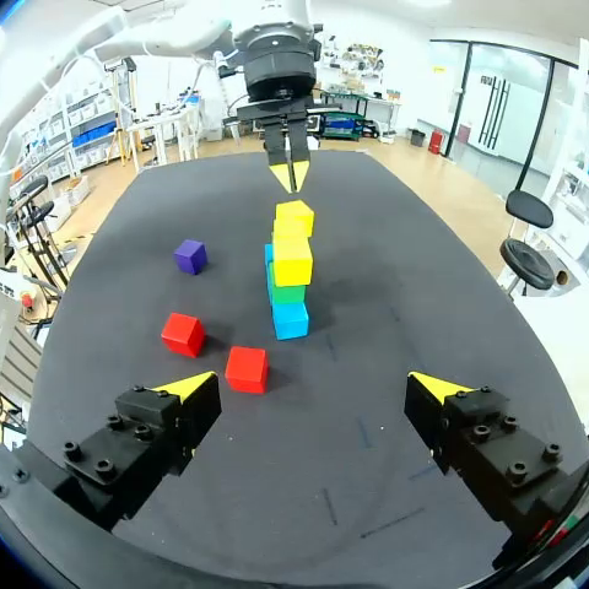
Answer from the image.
Q: Pushing the purple cube near (189, 257) leftward: does that bring it nearer the image centre? Answer in JSON.
A: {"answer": "no"}
Q: If the image were flipped top to bottom before planning, on which side, right or left, would the purple cube near (189, 257) appear? Answer in JSON.
A: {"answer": "left"}
